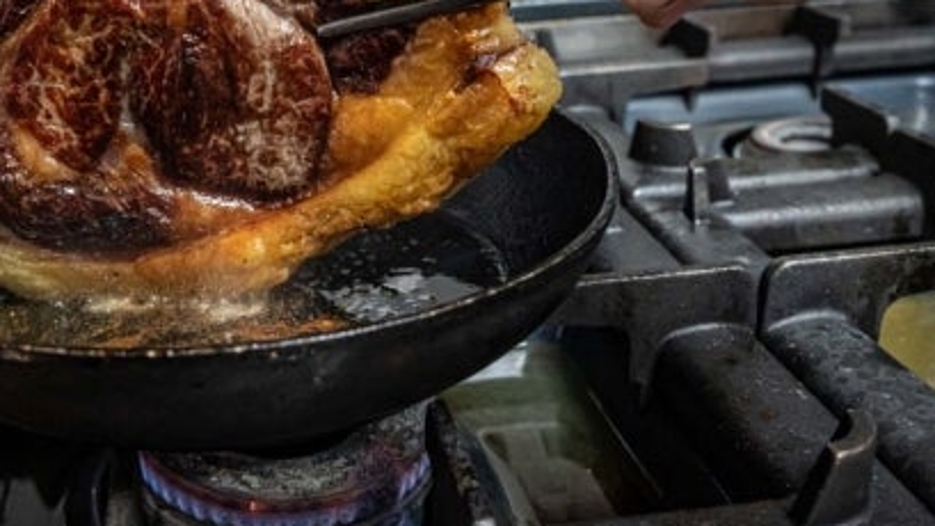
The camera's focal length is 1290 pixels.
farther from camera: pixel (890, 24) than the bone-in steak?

yes

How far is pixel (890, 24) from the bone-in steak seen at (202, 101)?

55.9 centimetres

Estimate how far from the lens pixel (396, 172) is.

47.8 centimetres

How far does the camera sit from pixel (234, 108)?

48.7 centimetres

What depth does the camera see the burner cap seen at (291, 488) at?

46.8 centimetres

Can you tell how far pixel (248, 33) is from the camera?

48.1 centimetres

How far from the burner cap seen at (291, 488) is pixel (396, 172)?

12.1 centimetres

